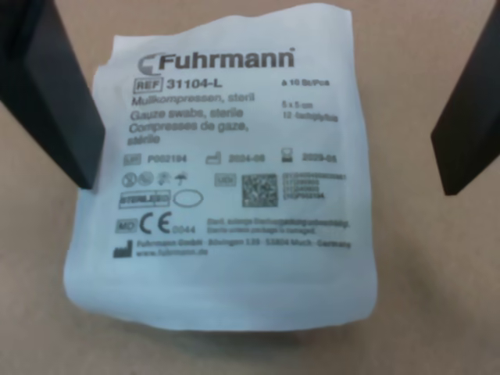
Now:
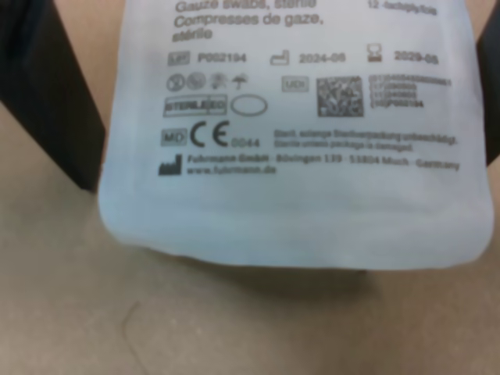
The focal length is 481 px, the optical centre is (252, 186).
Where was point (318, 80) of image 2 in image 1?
[243, 176]
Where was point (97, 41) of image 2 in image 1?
hidden
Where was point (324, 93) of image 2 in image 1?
[248, 187]
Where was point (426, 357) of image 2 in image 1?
out of view
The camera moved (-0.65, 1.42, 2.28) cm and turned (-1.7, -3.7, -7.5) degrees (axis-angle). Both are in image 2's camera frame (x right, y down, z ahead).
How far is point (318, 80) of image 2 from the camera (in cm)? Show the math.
Same point in image 1: (243, 176)
Lens distortion: small
With the camera's turn undone = (243, 176) rotated by (1.7, 3.7, 7.5) degrees = (276, 163)
Disparity in y = 163 - 80 = 83 px
Pixels from centre = 163 - 186 = -23 px
Depth = (focal length × move down - pixels from centre × move ahead) / disparity = (481 × 1.42 - (-23) × 2.28) / 83 = (683.02 - (-52.44)) / 83 = 735.46 / 83 = 8.9 cm
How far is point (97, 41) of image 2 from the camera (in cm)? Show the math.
Same point in image 1: hidden, so can't triangulate
Estimated depth ≈ 13.1 cm
